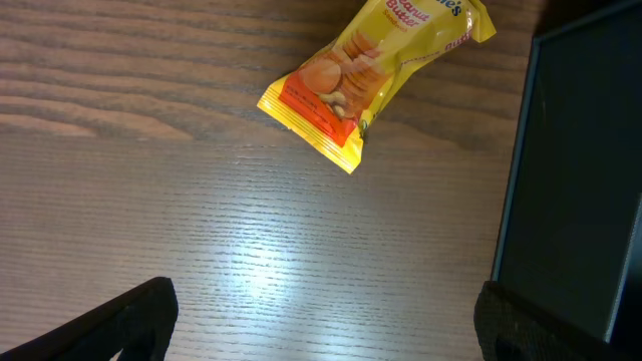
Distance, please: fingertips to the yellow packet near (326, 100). 10.2 centimetres
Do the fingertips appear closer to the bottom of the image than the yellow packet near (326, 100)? yes
